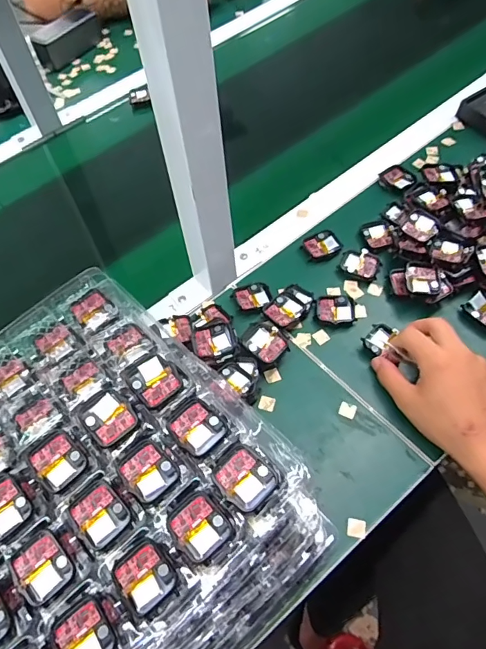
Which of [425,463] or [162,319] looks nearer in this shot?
[425,463]

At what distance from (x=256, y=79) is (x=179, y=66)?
139.6cm

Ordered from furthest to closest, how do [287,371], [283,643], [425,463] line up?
[283,643] → [287,371] → [425,463]

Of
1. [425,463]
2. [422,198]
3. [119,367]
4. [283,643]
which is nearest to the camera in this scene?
[119,367]

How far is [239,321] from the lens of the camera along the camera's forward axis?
0.515m

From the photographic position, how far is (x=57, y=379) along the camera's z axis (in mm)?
378

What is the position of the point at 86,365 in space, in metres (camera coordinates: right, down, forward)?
(-0.139, 0.037, 0.382)

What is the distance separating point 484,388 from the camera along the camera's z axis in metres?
0.409

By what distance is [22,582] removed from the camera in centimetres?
28.7

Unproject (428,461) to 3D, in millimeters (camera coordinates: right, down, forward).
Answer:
(177, 132, 422)

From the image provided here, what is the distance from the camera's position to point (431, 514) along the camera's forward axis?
0.599 metres

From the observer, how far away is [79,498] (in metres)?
0.316

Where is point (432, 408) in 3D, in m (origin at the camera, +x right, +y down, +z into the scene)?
(0.174, 0.079, 0.411)

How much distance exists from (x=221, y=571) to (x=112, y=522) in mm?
86

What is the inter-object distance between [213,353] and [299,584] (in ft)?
0.736

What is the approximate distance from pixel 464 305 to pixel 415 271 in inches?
2.62

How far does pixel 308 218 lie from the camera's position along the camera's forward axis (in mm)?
603

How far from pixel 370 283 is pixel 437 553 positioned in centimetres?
37.4

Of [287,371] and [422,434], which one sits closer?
[422,434]

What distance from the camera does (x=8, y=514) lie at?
0.312 metres

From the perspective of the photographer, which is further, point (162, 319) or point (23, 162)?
point (23, 162)

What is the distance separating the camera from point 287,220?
0.612m

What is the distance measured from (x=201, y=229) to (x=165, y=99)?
12.8cm
